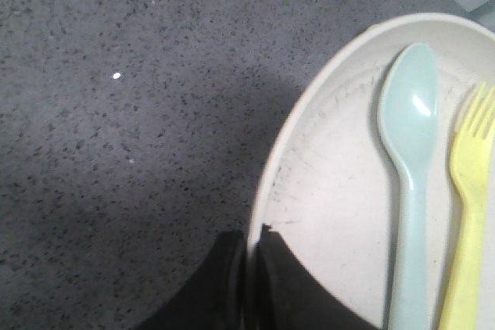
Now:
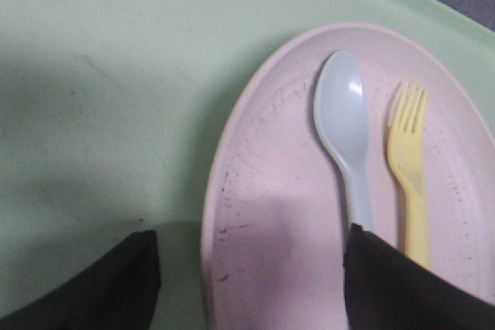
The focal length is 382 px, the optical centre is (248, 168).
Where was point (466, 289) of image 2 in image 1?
out of view
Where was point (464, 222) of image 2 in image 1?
out of view
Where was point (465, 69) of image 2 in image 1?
out of view
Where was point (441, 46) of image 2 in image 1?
out of view
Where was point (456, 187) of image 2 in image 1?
out of view
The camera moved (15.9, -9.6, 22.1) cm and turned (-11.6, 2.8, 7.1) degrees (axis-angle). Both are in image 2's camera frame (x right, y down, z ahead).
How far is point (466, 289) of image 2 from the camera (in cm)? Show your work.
Same point in image 1: out of view, so can't triangulate
Depth by eye ≈ 21.7 cm
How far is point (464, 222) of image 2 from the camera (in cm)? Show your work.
Same point in image 1: out of view, so can't triangulate
Depth by eye ≈ 22.4 cm
